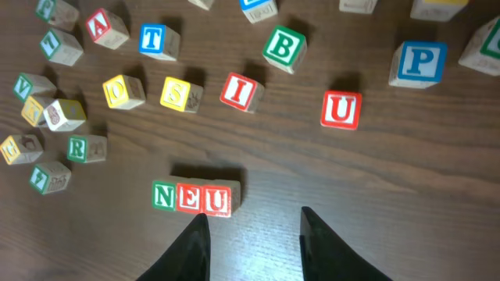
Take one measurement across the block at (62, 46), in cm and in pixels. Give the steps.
Physical size ≈ 3.9 cm
Opposite edges: (56, 62), (67, 34)
Apparent size = √((67 - 56)² + (62 - 34)²) = 30 px
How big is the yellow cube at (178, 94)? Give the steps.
Physical size ≈ 3.9 cm
Opposite edges: (163, 90), (199, 101)
Apparent size = √((199 - 163)² + (101 - 90)²) = 38 px
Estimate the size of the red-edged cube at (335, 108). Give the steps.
Physical size ≈ 3.0 cm
Opposite edges: (323, 107), (359, 112)
Apparent size = √((359 - 323)² + (112 - 107)²) = 36 px
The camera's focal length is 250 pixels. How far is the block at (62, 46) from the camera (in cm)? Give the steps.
Depth = focal length × physical size / apparent size = 250 × 3.9 / 30 = 32.5 cm
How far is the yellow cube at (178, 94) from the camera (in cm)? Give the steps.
Depth = focal length × physical size / apparent size = 250 × 3.9 / 38 = 25.7 cm
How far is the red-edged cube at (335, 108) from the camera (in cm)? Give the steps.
Depth = focal length × physical size / apparent size = 250 × 3.0 / 36 = 20.8 cm
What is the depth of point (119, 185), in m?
0.323
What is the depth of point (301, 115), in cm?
25.3
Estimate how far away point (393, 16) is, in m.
0.225
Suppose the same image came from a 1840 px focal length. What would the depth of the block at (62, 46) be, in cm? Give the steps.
Depth = focal length × physical size / apparent size = 1840 × 3.9 / 30 = 239.2 cm
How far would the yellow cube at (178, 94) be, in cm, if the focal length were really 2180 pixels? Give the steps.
Depth = focal length × physical size / apparent size = 2180 × 3.9 / 38 = 223.7 cm
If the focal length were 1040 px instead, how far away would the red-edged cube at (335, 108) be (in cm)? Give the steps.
Depth = focal length × physical size / apparent size = 1040 × 3.0 / 36 = 86.7 cm
